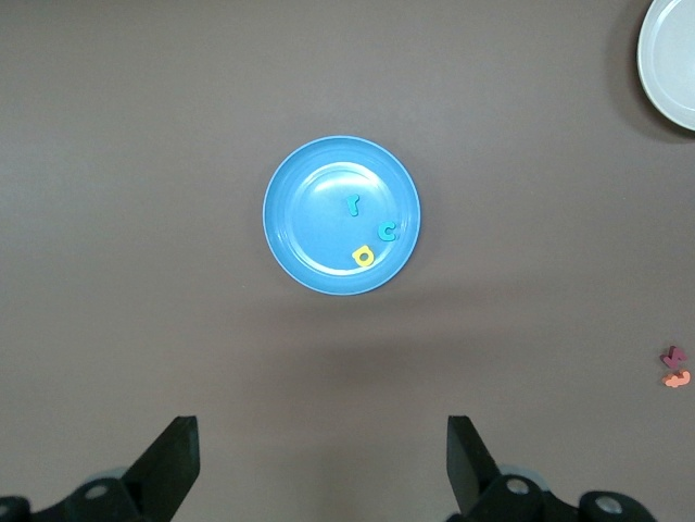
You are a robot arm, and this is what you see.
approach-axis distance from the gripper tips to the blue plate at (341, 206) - 0.389 meters.
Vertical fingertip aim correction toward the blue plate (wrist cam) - Up.
